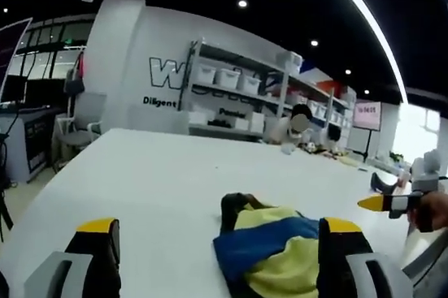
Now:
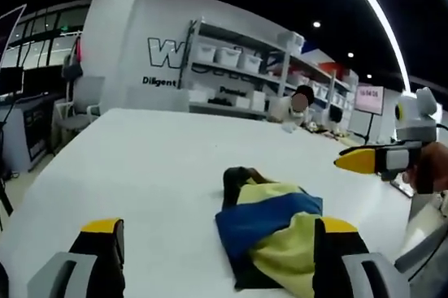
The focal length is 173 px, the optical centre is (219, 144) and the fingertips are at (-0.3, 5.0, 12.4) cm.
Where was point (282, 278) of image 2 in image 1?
out of view
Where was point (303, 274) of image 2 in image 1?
[298, 294]
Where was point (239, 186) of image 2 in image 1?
[237, 211]
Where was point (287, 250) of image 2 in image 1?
[281, 273]
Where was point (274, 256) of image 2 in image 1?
[269, 278]
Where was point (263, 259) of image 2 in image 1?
[259, 282]
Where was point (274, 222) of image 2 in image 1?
[270, 246]
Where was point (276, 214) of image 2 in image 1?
[272, 239]
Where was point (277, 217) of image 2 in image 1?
[273, 241]
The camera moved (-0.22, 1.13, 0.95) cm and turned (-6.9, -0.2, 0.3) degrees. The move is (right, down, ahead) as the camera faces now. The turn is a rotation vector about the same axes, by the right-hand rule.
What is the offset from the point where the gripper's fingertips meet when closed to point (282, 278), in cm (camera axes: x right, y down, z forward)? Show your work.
In image 1: out of view, so can't triangulate
Depth by eye ~ 14.6 cm
Right of the camera ~ 7.3 cm
Down from the camera ~ 15.5 cm
Offset = (right, down, depth) - fingertips = (7.3, 15.5, 14.6) - (-0.3, 5.0, 12.4) = (7.6, 10.5, 2.2) cm
Between the fingers? no
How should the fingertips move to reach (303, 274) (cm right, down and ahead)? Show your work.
In image 1: (298, 294)
Lens distortion: too large to triangulate
Depth by eye ~ 14.2 cm
Right of the camera ~ 9.9 cm
Down from the camera ~ 15.2 cm
Offset = (right, down, depth) - fingertips = (9.9, 15.2, 14.2) - (-0.3, 5.0, 12.4) = (10.2, 10.2, 1.8) cm
Between the fingers? no
